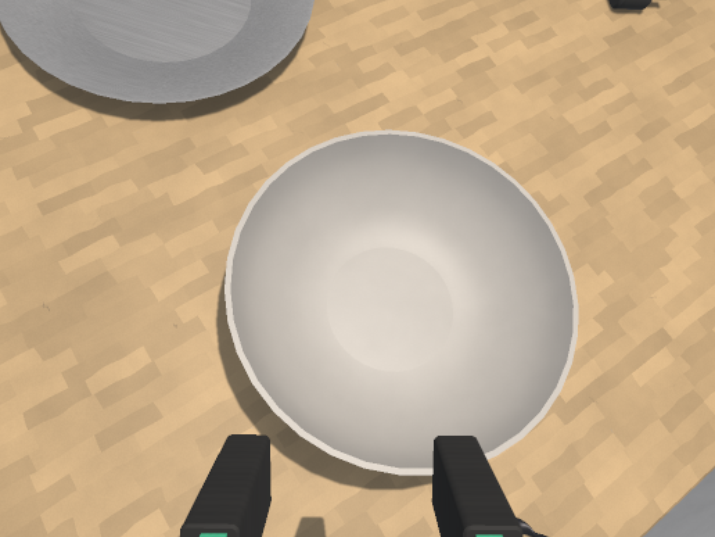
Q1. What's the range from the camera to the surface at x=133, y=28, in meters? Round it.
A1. Roughly 0.37 m.

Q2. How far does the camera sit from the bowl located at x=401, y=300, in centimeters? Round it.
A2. I'd say 33 cm.

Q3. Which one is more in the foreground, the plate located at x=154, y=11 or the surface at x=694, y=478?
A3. That's the surface at x=694, y=478.

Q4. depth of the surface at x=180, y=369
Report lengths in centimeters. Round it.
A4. The surface at x=180, y=369 sits about 30 cm away.

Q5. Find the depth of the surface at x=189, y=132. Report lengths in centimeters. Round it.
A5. I'd say 35 cm.

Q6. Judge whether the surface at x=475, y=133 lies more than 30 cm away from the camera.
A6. Yep.

